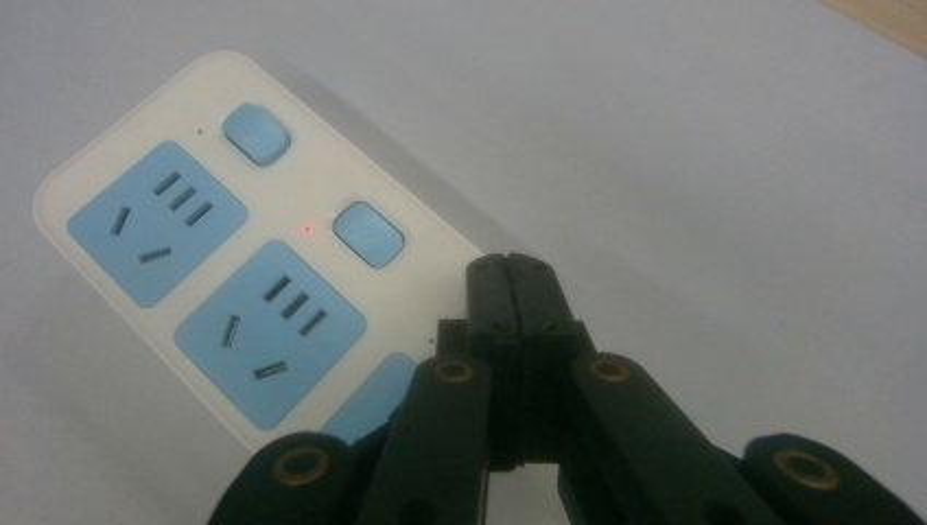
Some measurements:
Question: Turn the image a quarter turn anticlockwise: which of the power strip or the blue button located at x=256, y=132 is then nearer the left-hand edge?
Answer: The blue button.

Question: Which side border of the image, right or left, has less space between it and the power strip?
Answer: Left.

